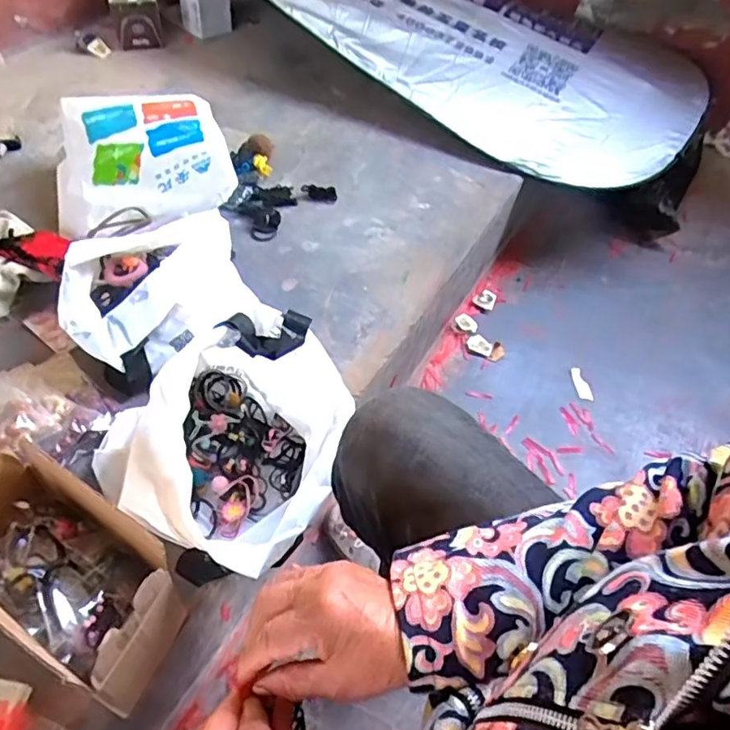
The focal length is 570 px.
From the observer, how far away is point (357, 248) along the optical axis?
105.3 centimetres

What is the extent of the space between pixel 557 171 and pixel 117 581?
3.861 feet

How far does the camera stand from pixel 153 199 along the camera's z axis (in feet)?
3.066

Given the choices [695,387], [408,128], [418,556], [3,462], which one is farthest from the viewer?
[408,128]

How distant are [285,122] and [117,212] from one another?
57.3 cm

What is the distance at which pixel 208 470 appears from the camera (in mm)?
718

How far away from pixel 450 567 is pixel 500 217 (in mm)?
954

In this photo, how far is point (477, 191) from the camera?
121.0 cm

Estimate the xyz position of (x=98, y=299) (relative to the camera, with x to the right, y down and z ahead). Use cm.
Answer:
(-36.8, -9.0, 79.1)

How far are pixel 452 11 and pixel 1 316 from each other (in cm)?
139.1

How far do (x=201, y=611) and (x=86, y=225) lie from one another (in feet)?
2.109

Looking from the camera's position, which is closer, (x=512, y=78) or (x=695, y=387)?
(x=695, y=387)

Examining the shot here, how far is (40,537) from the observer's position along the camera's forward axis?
549mm

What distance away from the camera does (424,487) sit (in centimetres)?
43.9

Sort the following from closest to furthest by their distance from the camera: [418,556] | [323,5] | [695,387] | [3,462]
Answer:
[418,556] < [3,462] < [695,387] < [323,5]

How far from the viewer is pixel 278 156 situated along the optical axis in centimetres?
118.3

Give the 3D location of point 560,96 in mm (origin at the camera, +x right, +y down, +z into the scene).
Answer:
(479, -659, 1405)

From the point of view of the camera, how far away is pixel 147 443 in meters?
0.569

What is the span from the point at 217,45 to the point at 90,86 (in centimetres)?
36.3

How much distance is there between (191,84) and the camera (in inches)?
52.99

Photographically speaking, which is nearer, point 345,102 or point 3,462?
point 3,462

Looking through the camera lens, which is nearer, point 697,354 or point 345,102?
point 697,354

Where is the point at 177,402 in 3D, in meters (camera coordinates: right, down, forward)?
(-0.192, 0.039, 0.587)
